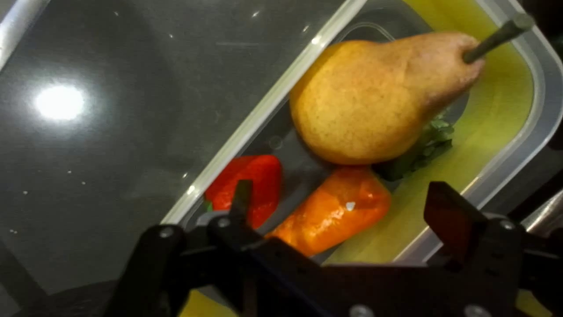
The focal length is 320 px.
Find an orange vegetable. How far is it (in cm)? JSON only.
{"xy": [336, 211], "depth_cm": 18.5}
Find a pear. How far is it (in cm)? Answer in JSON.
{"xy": [365, 96], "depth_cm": 14.0}
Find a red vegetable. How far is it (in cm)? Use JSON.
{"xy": [267, 185], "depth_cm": 20.0}
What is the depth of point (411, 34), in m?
0.198
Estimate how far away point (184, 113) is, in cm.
20.2
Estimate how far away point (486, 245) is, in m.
0.097
